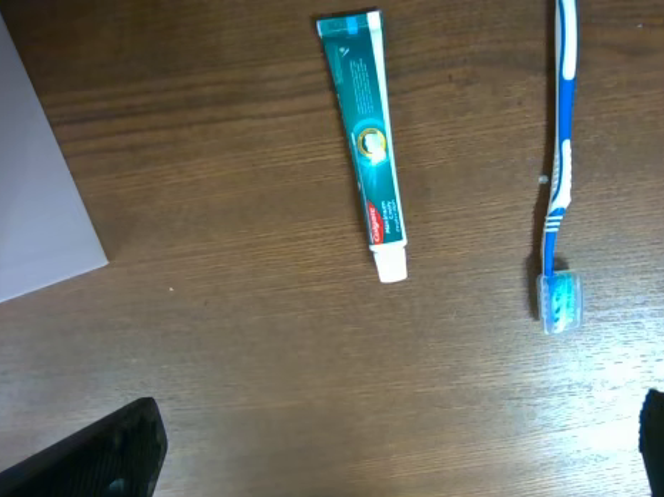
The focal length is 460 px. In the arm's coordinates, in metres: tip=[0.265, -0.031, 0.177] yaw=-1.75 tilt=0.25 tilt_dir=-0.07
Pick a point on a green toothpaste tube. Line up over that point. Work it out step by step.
Green toothpaste tube: at (349, 33)
Where the gripper would land: (394, 262)
Offset right in the image ≈ -0.025 m
Offset up in the image ≈ 0.122 m
Image right, in the arm's axes = (cos(yaw), sin(yaw)) = (cos(-1.75), sin(-1.75)) = (-0.178, -0.984)
Image up, in the arm's axes = (-sin(yaw), cos(yaw)) = (0.984, -0.178)
Move = offset right * image right + offset up * image up = -0.025 * (-0.178, -0.984) + 0.122 * (0.984, -0.178) = (0.124, 0.003) m
New position = tip + move = (0.265, -0.031) + (0.124, 0.003) = (0.389, -0.028) m
Distance to move = sqrt(0.124^2 + 0.003^2) = 0.124 m
Lined up before moving (within 0.02 m)? 0.124 >= 0.02, so no
